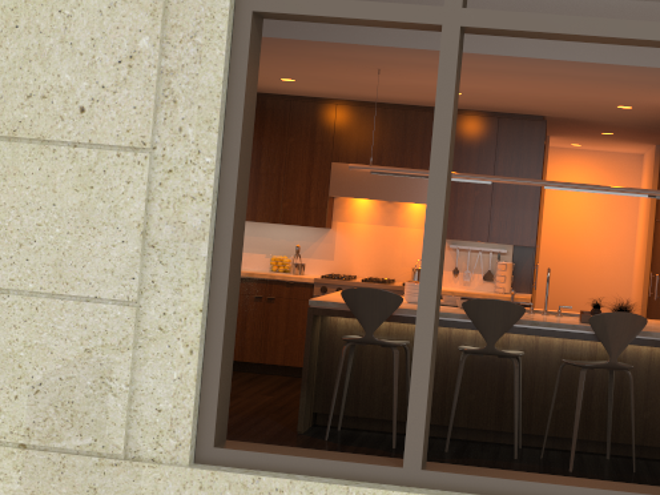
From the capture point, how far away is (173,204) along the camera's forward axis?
4197mm

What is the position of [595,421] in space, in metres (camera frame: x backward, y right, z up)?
(-8.05, 1.83, -1.20)

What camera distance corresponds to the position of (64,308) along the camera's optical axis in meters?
4.26

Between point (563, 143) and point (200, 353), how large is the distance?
10140 millimetres

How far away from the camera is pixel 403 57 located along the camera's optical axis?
7.87 metres

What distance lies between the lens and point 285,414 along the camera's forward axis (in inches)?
348

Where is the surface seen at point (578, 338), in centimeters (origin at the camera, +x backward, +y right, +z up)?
(-777, 165, -61)

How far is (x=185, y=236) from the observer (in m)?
4.19

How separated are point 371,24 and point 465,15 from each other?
359 mm

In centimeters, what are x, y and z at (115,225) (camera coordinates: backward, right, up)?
(-422, -74, 8)

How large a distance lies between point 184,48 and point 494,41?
11.6 feet

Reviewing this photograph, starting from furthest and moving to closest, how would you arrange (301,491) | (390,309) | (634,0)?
1. (390,309)
2. (634,0)
3. (301,491)

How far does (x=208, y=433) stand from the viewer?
167 inches

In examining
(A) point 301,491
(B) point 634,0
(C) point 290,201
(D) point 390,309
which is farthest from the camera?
(C) point 290,201

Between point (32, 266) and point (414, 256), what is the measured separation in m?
7.21

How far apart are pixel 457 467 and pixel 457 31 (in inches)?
60.1

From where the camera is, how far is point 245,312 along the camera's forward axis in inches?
429

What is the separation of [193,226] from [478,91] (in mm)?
5547

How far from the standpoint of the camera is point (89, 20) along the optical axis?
167 inches

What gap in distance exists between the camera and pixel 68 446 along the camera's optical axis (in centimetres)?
426

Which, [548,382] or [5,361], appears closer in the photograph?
[5,361]

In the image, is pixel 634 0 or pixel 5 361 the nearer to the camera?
pixel 5 361

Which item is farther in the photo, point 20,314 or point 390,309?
point 390,309
